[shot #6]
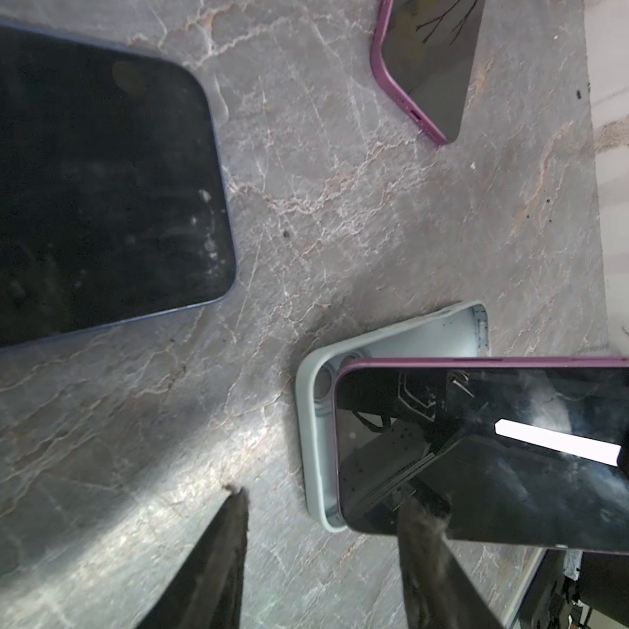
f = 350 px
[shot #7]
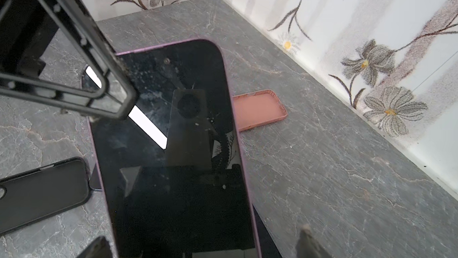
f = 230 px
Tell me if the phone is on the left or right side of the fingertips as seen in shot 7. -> left
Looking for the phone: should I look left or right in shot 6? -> right
